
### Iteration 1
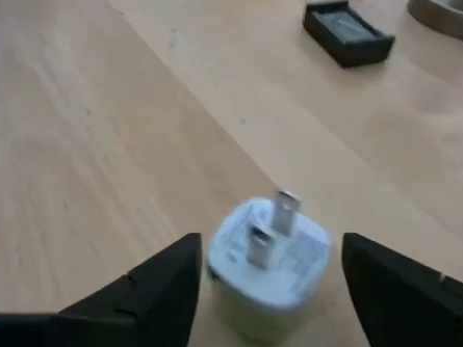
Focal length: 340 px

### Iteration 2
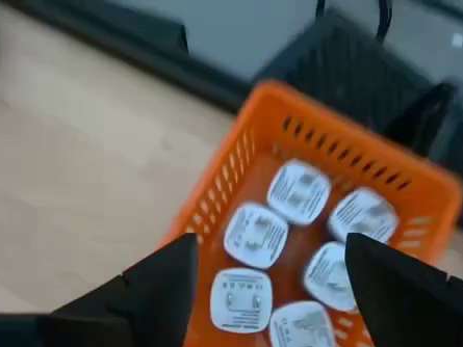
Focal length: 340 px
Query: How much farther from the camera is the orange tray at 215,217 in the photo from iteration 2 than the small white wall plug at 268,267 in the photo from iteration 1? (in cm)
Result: 10.4 cm
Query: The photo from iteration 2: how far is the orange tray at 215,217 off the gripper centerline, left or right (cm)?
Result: 2.4 cm left
